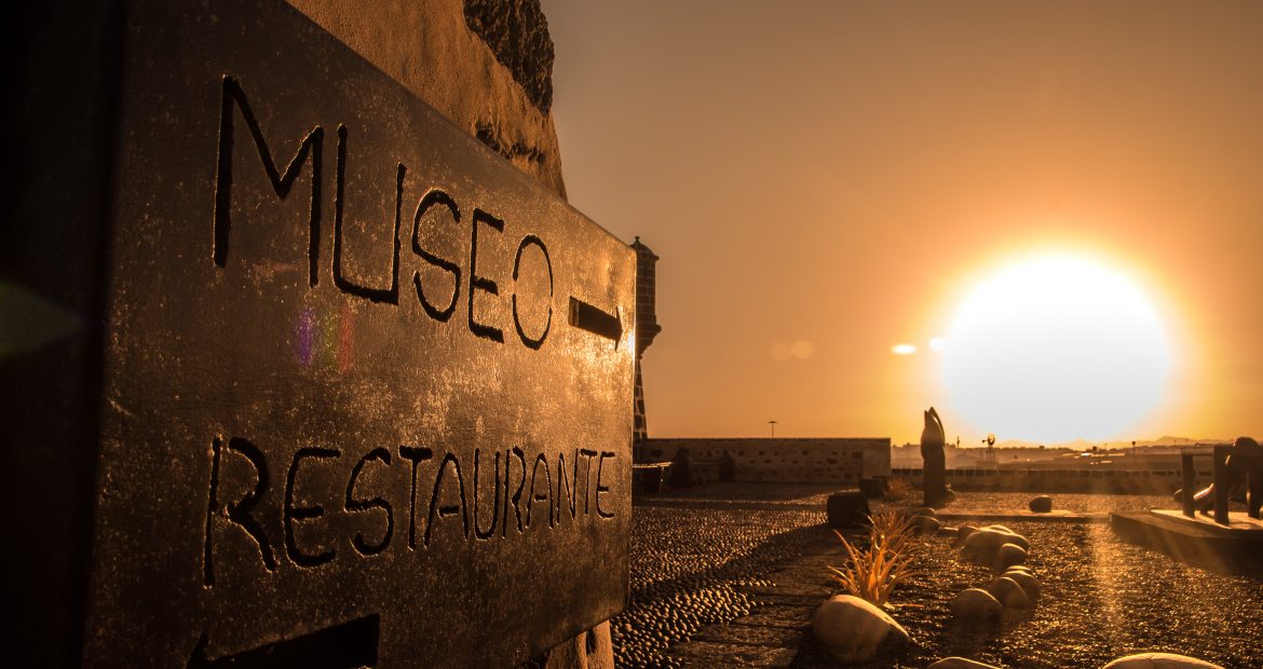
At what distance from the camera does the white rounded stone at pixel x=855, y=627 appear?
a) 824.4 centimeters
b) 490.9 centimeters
b

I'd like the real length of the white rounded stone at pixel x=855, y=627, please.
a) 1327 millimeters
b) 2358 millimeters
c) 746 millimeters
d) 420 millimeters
d

